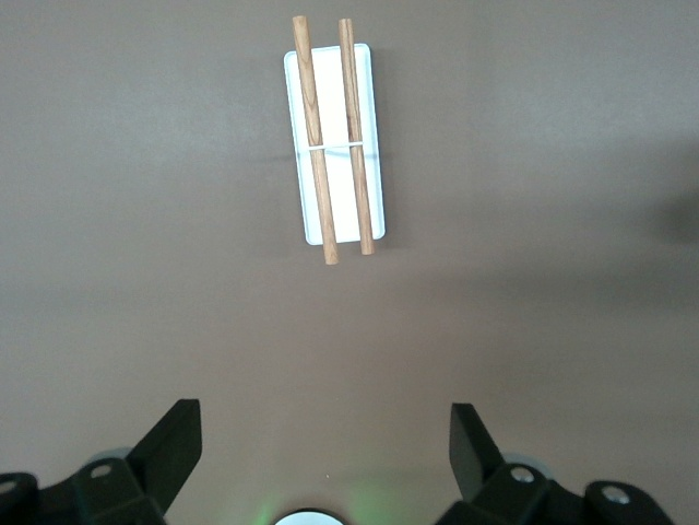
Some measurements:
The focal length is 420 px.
What's the distance to pixel (596, 265) from the camera position? Answer: 58.0 cm.
Tell me the distance between the camera and pixel (32, 258). Answer: 58.4 cm.
What's the depth of pixel (631, 333) in this frame? Answer: 60.3 cm.
Which object has the greater depth, pixel (613, 158) or pixel (194, 395)? Answer: Pixel (194, 395).
